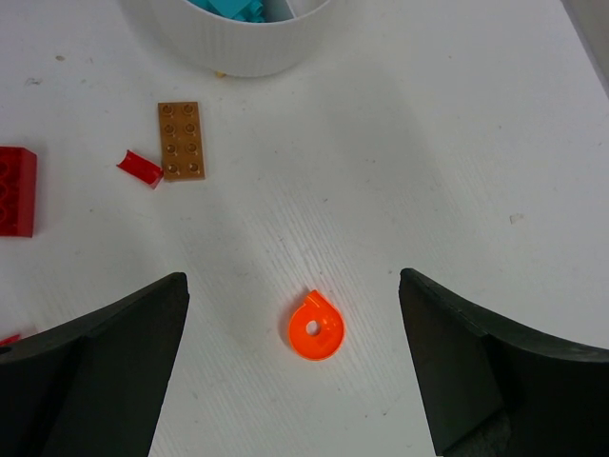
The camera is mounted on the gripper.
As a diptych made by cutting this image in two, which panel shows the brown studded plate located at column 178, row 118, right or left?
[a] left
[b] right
a
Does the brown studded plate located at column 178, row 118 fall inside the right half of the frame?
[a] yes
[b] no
b
